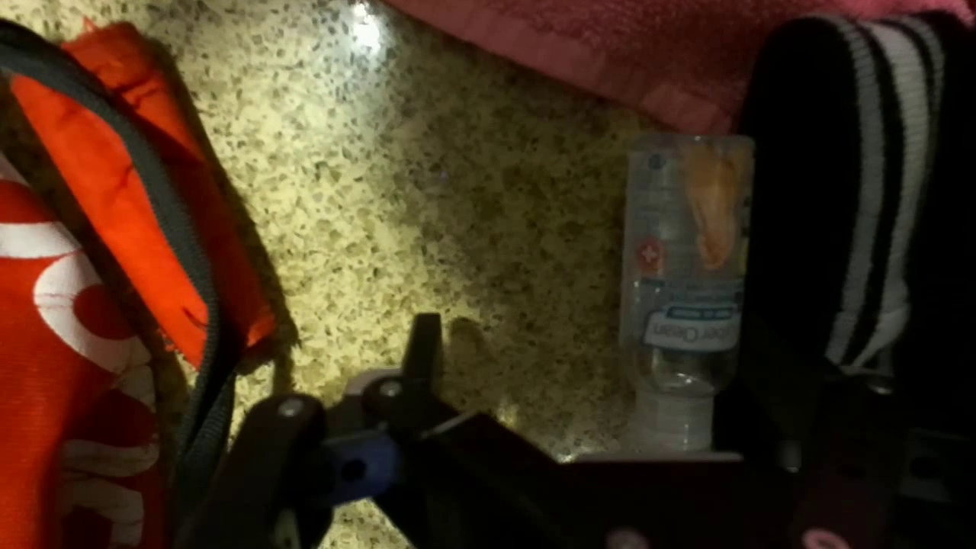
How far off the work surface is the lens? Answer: 18.6 cm
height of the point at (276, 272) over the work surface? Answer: 0.0 cm
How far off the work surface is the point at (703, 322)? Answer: 3.6 cm
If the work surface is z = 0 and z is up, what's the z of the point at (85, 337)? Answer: 3.2 cm
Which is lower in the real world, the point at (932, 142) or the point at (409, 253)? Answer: the point at (409, 253)
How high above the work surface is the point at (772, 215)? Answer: 2.8 cm
